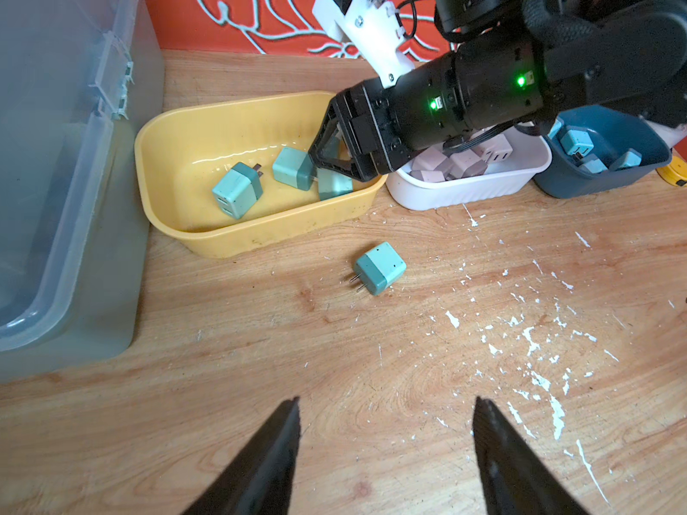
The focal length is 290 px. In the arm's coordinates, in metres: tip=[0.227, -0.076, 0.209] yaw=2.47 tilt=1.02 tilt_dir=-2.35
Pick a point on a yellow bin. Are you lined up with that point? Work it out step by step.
Yellow bin: pixel (191, 143)
Spot straight below the gripper: (343, 425)
Error right in the image ≈ -0.201 m
Error up in the image ≈ 0.268 m
Image right, in the arm's axes = (cos(yaw), sin(yaw)) = (cos(2.47), sin(2.47)) = (-0.783, 0.622)
Image up, in the arm's axes = (-sin(yaw), cos(yaw)) = (-0.622, -0.783)
Move = error right × image right + error up × image up = -0.201 × (-0.783, 0.622) + 0.268 × (-0.622, -0.783) = (-0.009, -0.335) m
New position = tip + move = (0.227, -0.076) + (-0.009, -0.335) = (0.218, -0.411) m
Distance to move = √((-0.009)² + (-0.335)²) = 0.335 m
Lined up (within 0.02 m)? 0.335 ≥ 0.02, so no
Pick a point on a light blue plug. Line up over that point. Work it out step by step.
Light blue plug: pixel (380, 267)
Spot straight below the gripper: (343, 425)
Error right in the image ≈ 0.027 m
Error up in the image ≈ 0.141 m
Image right, in the arm's axes = (cos(yaw), sin(yaw)) = (cos(2.47), sin(2.47)) = (-0.783, 0.622)
Image up, in the arm's axes = (-sin(yaw), cos(yaw)) = (-0.622, -0.783)
Move = error right × image right + error up × image up = 0.027 × (-0.783, 0.622) + 0.141 × (-0.622, -0.783) = (-0.109, -0.094) m
New position = tip + move = (0.227, -0.076) + (-0.109, -0.094) = (0.118, -0.170) m
Distance to move = √((-0.109)² + (-0.094)²) = 0.144 m
Already lined up (within 0.02 m)? 0.144 ≥ 0.02, so no
